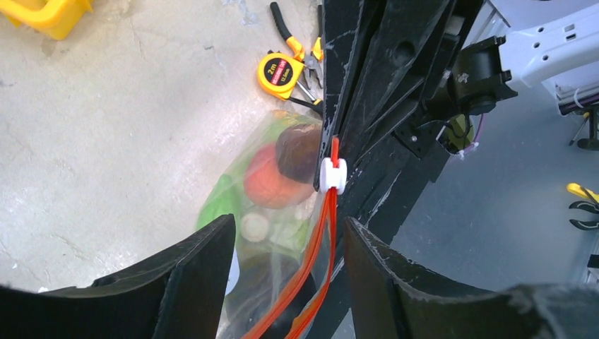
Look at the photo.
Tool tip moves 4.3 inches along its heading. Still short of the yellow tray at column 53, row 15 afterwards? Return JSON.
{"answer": true}
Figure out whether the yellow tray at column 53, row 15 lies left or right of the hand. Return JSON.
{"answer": "left"}
